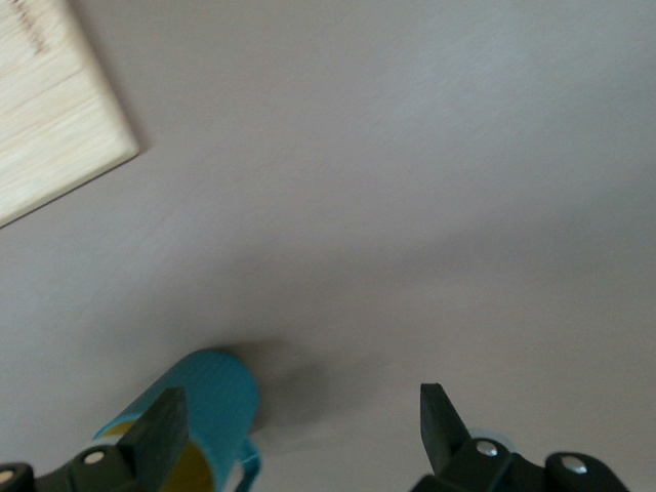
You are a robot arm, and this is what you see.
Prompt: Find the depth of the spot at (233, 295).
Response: Approximately 29.9 centimeters.

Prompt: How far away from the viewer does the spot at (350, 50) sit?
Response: Approximately 26.5 centimeters.

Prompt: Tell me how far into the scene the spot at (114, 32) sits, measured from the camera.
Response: Approximately 27.7 centimeters.

